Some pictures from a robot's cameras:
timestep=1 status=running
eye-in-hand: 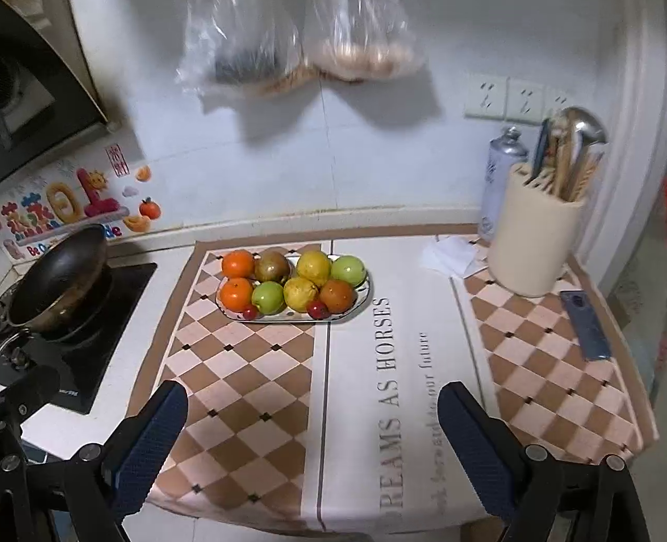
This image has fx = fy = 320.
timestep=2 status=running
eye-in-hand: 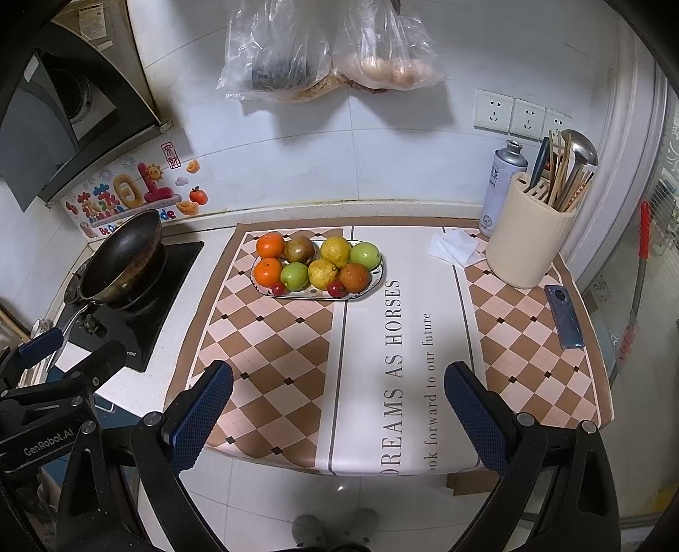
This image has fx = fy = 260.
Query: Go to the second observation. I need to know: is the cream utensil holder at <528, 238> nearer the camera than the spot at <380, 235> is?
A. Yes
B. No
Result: A
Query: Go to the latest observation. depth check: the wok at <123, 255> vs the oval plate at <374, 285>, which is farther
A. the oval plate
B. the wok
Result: B
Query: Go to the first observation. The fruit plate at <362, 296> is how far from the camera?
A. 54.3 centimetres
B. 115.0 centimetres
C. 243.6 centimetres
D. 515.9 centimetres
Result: A
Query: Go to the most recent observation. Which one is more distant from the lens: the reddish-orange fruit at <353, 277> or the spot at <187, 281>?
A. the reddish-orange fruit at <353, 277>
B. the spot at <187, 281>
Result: B
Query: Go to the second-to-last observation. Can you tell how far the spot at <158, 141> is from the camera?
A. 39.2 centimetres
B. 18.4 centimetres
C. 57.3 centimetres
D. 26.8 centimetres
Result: C
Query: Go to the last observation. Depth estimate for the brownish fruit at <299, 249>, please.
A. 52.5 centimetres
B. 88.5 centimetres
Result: A
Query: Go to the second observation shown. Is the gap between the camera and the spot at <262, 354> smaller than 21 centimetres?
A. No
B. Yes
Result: A
